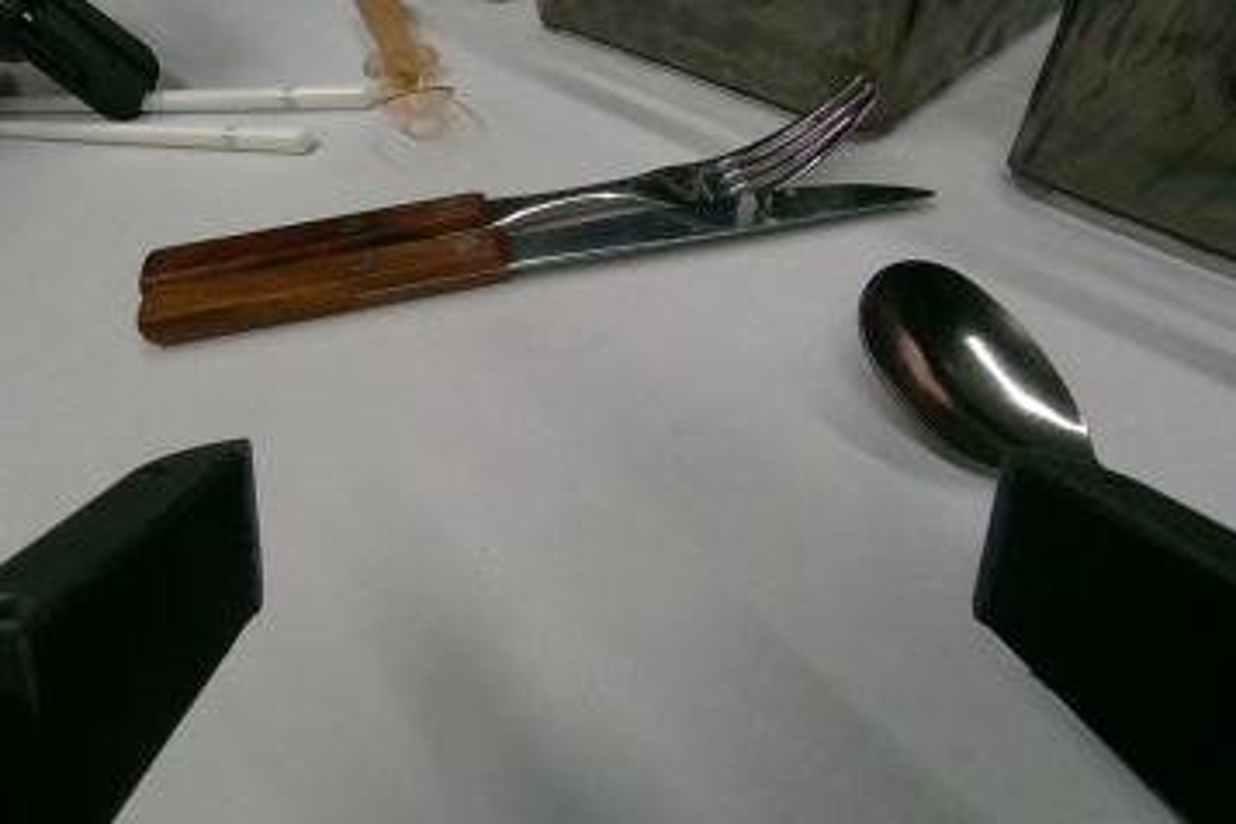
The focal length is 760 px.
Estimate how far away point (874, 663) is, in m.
0.120
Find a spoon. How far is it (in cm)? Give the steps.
Position in the image: (964, 361)
Endpoints: (918, 423), (1022, 332)
Span in the image = sqrt((1022 - 918)**2 + (423 - 332)**2) = 138 px
Real span ~ 2.7 cm
Distance = focal length * real span / span in the image = 760 * 2.7 / 138 = 14.9 cm
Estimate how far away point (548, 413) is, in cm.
16.5
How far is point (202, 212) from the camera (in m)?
0.240
